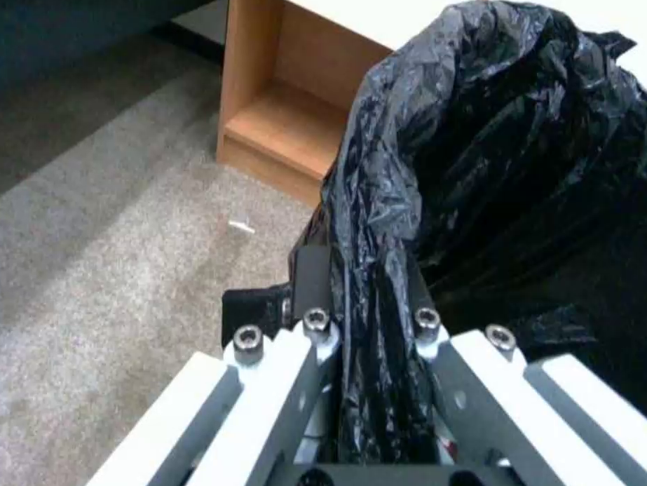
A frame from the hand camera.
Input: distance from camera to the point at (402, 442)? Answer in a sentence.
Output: It's 8.7 centimeters away.
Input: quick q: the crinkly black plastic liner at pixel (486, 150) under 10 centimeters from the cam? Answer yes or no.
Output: No
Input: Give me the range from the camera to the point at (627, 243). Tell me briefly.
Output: Estimated at 19.3 centimeters.
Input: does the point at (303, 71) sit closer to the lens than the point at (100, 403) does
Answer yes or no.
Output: No
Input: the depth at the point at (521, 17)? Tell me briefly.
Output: 15.6 centimeters or so.
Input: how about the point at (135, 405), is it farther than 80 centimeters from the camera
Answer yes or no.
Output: No
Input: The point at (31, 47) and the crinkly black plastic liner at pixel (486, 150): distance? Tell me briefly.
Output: About 48.3 centimeters.
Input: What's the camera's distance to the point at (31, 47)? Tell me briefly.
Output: Approximately 38.0 centimeters.
